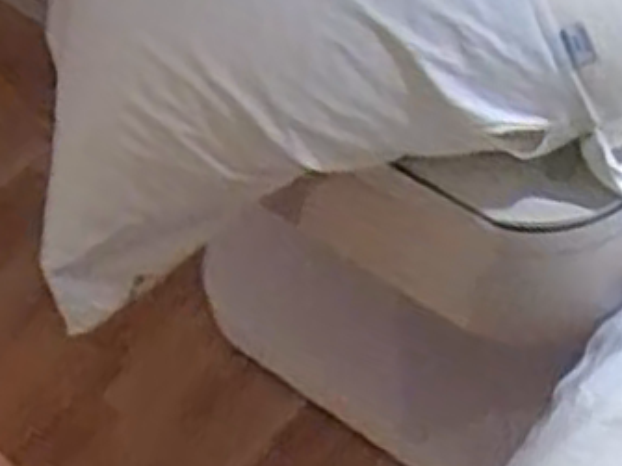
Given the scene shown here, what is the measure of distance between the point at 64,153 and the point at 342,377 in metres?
0.533

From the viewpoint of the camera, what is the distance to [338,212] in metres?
1.169

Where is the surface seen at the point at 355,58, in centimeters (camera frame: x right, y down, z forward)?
(3.4, -13.2, 94.4)

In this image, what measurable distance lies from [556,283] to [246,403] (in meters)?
0.683

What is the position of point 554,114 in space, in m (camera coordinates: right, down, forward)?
(0.189, -0.092, 0.956)

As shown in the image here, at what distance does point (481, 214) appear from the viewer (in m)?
1.007

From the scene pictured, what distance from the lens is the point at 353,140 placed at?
0.954 metres

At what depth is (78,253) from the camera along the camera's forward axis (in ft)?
3.504

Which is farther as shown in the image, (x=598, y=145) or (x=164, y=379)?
(x=164, y=379)

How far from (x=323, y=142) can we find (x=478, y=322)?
0.952 ft

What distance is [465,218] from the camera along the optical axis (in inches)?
40.41

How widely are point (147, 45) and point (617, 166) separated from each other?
1.258 feet

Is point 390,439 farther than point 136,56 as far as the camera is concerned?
Yes

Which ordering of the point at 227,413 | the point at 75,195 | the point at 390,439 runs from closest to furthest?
the point at 75,195, the point at 390,439, the point at 227,413

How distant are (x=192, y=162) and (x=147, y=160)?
0.061 m

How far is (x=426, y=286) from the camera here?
1.164m

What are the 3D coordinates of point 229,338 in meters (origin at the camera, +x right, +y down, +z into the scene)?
(-0.104, 0.136, 1.636)

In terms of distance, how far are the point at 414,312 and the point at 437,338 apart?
1.61 inches

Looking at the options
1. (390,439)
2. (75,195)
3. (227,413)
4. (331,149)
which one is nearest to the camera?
(331,149)

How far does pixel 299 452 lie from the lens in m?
1.613

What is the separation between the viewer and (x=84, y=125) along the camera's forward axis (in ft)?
3.402

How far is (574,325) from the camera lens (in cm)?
110.8
